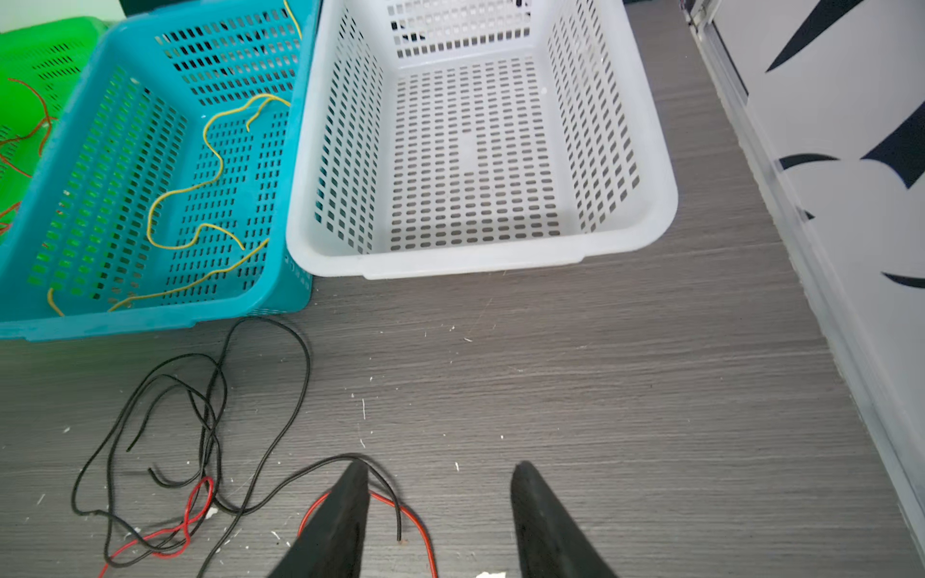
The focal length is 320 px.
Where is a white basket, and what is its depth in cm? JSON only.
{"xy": [483, 155], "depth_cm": 35.1}
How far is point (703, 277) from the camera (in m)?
0.281
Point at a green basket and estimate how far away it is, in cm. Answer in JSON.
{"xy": [72, 34], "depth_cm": 40.0}
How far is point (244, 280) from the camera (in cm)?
34.6
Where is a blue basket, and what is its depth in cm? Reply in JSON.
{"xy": [184, 61], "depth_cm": 39.0}
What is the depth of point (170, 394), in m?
0.322
